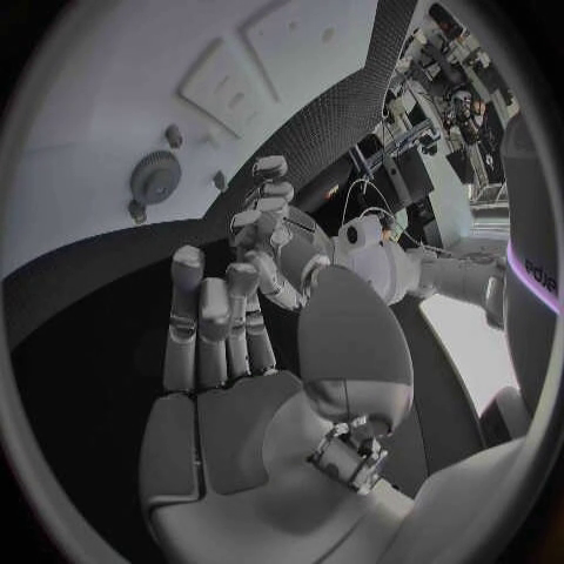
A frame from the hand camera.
Can you tell how much farther the camera is from the surface at 393,162 than from the surface at 186,170? 695 mm.
Camera-to-surface at 154,159 range? 110 mm.
Distance of the surface at 227,107 from camera < 300 mm? Write 1 for yes and 0 for no. 1
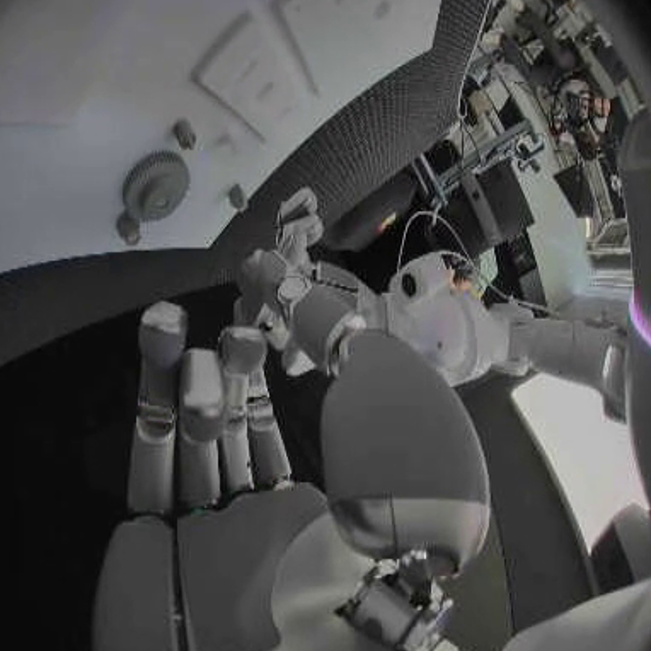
Camera-to-surface at 149,213 range? 149 mm.
Distance of the gear located at 155,184 from camera < 100 mm? Write 1 for yes and 0 for no. 0
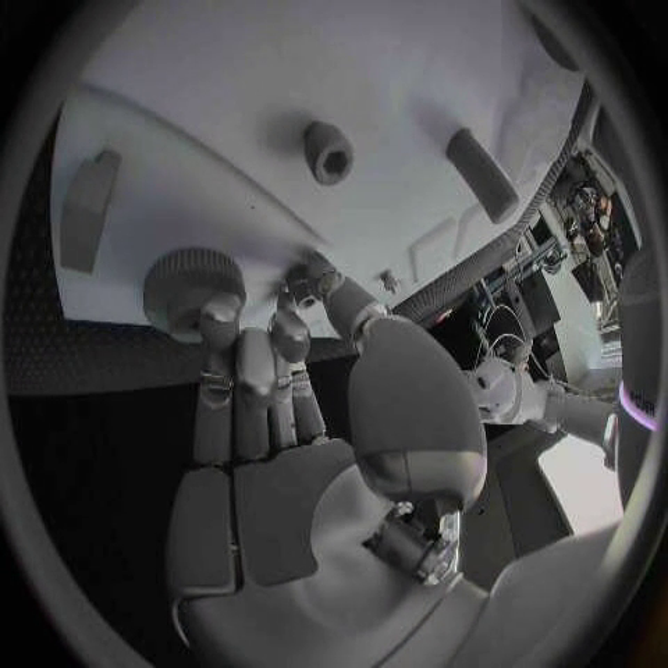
Camera-to-round knurled knob located at 194,288 range? 76 mm.
Distance of the surface at 401,274 from camera < 400 mm? Write 1 for yes and 0 for no. 1
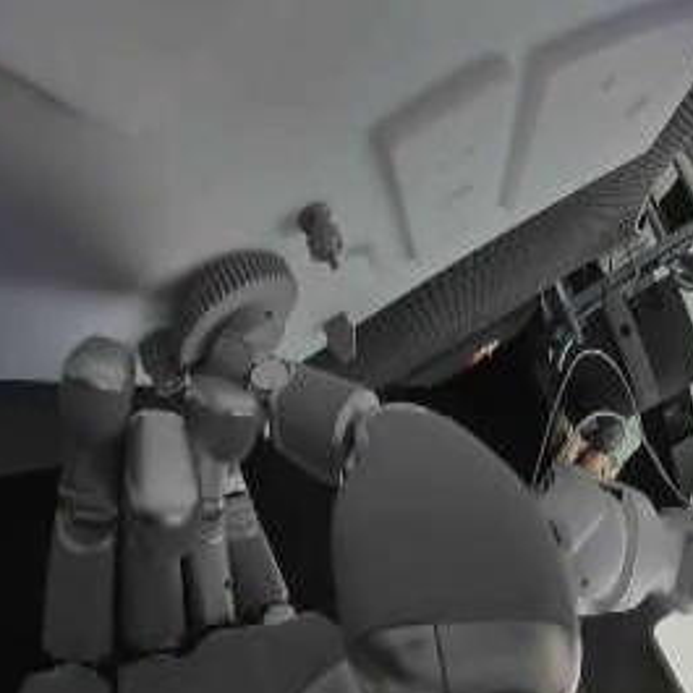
Camera-to-gear located at 231,299 range? 126 mm.
Distance of the surface at 260,288 from camera < 200 mm? Write 1 for yes and 0 for no. 1
